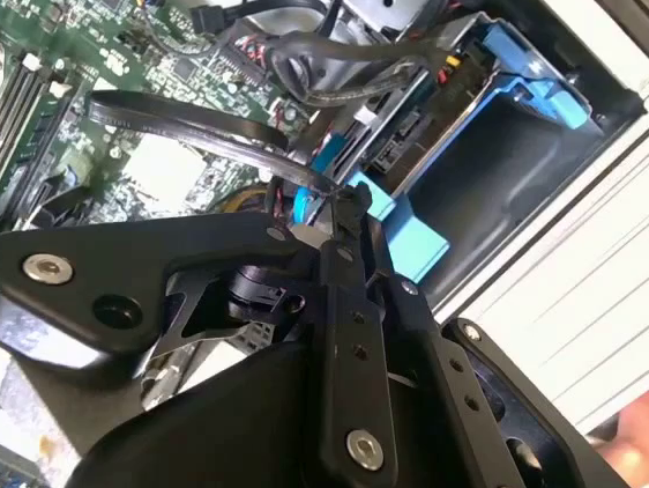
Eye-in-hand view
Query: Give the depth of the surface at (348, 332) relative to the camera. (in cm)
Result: 8.5
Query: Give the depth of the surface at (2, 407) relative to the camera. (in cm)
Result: 6.7
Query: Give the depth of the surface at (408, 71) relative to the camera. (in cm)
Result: 19.6
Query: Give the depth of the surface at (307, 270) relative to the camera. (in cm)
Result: 11.2
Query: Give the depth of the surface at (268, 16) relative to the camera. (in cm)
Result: 29.4
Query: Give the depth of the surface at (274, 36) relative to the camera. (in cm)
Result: 28.8
